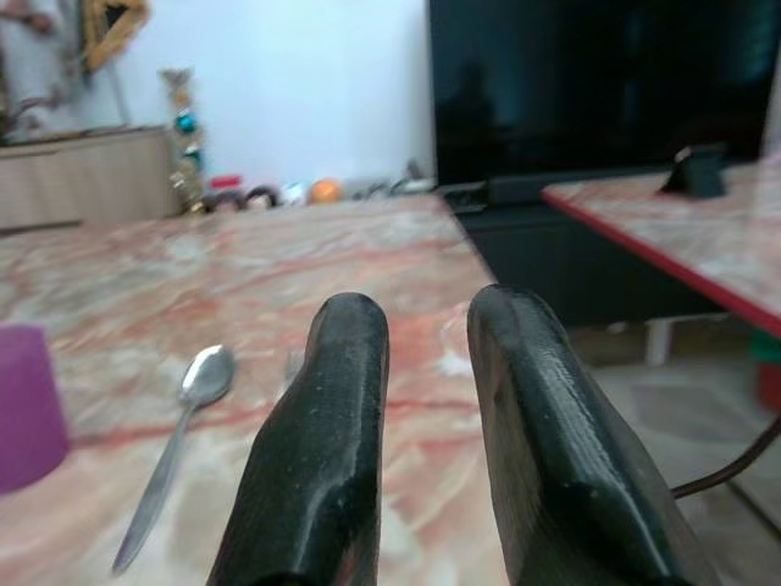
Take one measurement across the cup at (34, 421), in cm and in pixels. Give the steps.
Actual size ≈ 8.5 cm
Endpoints: (34, 327), (34, 481)
Size in pixels = 481 - 327 = 154 px
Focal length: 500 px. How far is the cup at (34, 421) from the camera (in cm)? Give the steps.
Distance = focal length × actual size / size in pixels = 500 × 8.5 / 154 = 27.6 cm
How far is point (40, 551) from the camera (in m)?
0.223
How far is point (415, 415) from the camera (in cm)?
30.3
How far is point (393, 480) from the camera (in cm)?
25.3
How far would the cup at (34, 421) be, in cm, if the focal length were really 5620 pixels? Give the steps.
Distance = focal length × actual size / size in pixels = 5620 × 8.5 / 154 = 310.2 cm
